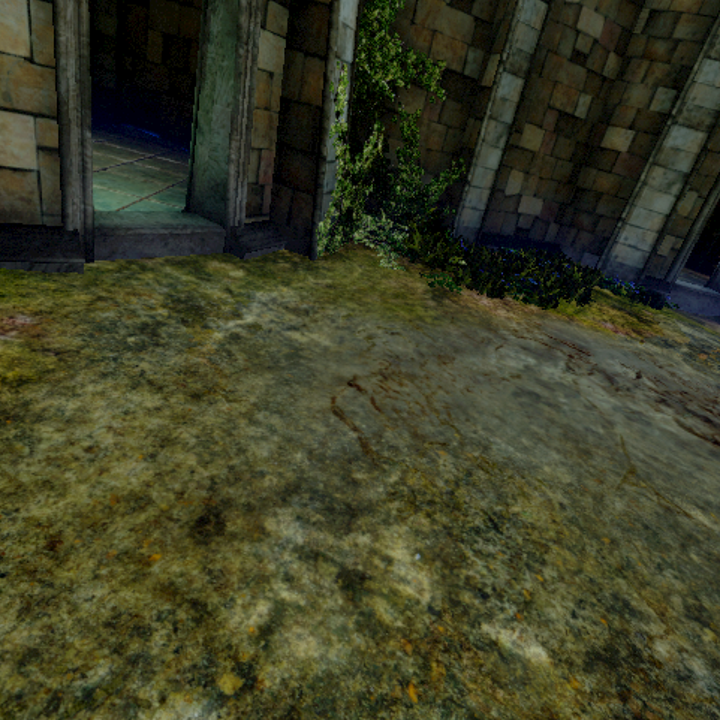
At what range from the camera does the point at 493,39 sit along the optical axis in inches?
324

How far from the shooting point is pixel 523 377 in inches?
187

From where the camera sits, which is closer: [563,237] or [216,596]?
[216,596]

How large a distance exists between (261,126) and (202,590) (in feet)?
18.2

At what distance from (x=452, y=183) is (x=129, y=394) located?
7673 millimetres

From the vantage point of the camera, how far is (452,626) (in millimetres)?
2202

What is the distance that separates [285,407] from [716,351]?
7.34 m

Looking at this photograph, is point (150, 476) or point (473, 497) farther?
point (473, 497)

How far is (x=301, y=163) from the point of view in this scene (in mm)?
6306

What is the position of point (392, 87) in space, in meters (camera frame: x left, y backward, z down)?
(-0.55, -7.92, -4.56)

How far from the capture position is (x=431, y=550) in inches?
101

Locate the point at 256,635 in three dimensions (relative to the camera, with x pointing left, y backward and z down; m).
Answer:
(0.41, -1.94, 1.10)

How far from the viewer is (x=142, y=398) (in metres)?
3.05

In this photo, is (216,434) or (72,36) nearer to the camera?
(216,434)

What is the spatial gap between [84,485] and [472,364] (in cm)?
345

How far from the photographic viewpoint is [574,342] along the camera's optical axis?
240 inches

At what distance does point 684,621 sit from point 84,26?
6.06 metres

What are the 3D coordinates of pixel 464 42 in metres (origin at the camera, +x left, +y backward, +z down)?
(-1.81, -8.15, -5.48)

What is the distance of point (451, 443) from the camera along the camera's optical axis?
3464mm

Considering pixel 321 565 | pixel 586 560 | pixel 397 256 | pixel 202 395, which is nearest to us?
pixel 321 565

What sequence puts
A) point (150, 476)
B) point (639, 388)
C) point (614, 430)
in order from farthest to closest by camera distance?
point (639, 388)
point (614, 430)
point (150, 476)

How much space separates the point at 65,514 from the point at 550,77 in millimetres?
10694

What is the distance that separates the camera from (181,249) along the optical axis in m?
5.69
